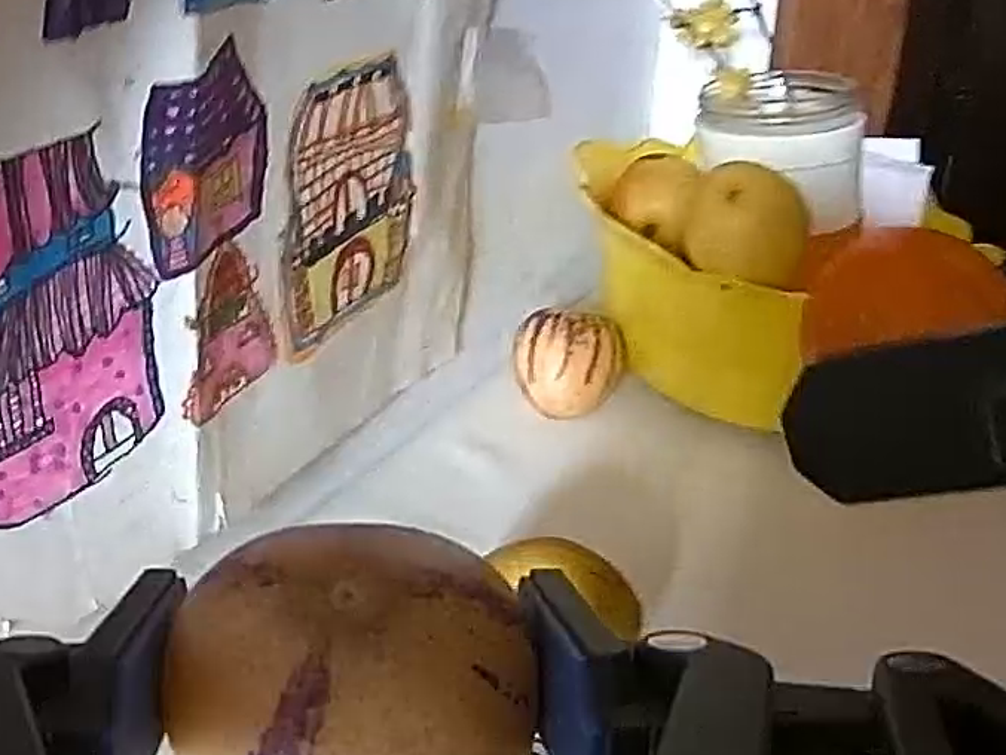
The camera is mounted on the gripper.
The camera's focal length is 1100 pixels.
Sorting the striped fruit at (566,355) and the small yellow fruit at (749,222) by pixel x in ascending order, which comes first, the striped fruit at (566,355) or the small yellow fruit at (749,222)?
a: the striped fruit
b: the small yellow fruit
a
Suppose the image is rotated so its right edge becomes the top edge. Would the small yellow fruit at (749,222) be below or above the striped fruit at (566,355)?
a: above
b: below
a
When the yellow bowl at (715,342) is dragged toward the photo's centre, which side of it leads, left or right?
a: right
b: left
b
Which side edge of the image, left or right, would the yellow bowl at (715,342) reach first if pushed sideways along the shortest route out?
a: left
b: right
b
